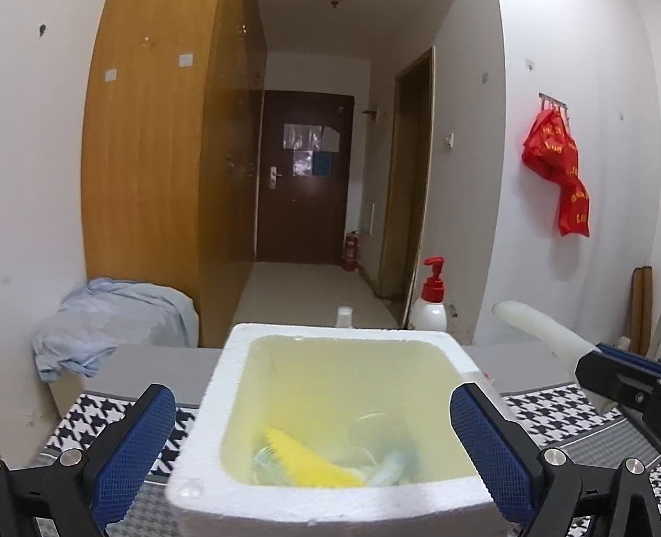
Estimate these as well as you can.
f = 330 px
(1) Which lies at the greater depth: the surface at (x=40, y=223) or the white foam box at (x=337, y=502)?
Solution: surface at (x=40, y=223)
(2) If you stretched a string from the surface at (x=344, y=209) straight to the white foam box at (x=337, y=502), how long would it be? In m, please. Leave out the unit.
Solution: 3.90
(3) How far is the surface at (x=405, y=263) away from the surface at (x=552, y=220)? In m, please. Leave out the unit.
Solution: 1.64
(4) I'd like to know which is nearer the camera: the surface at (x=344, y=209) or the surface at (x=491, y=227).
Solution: surface at (x=491, y=227)
